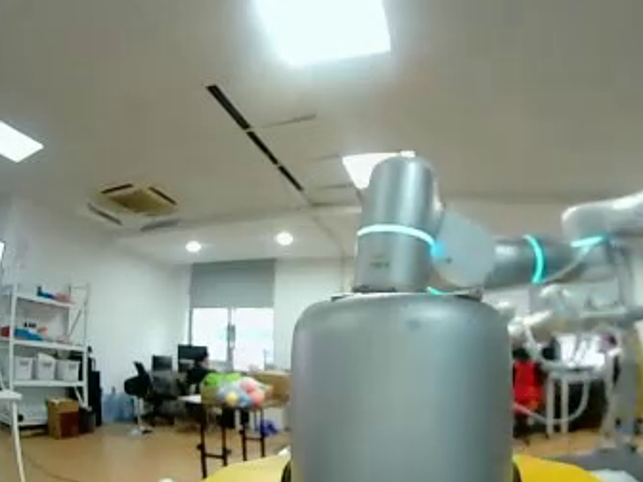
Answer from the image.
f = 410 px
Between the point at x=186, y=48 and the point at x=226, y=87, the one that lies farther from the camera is the point at x=226, y=87.
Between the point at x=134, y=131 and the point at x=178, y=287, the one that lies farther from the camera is the point at x=178, y=287.
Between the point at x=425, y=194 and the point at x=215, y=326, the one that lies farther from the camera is the point at x=215, y=326.
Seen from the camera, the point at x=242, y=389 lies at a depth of 2.13m.
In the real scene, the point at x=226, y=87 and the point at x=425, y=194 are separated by 2.30m, point to point.
